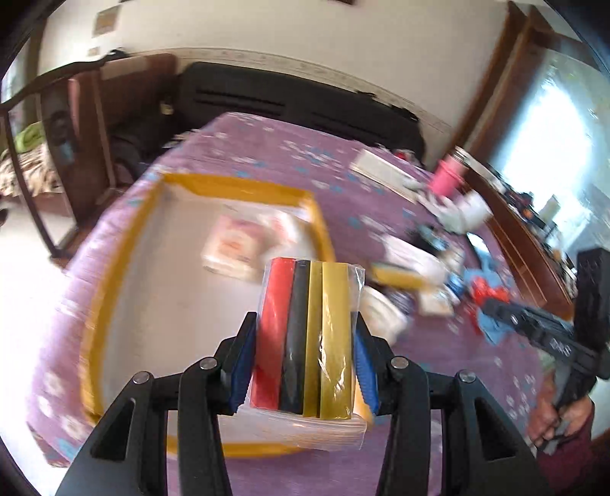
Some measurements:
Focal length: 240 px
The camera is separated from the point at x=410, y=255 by 33 centimeters.
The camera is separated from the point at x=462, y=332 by 30 centimeters.
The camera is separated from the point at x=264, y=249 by 26 centimeters.
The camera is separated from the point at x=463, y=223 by 51 centimeters.
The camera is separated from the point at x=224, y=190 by 31 centimeters.
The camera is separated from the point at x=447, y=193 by 61 centimeters.
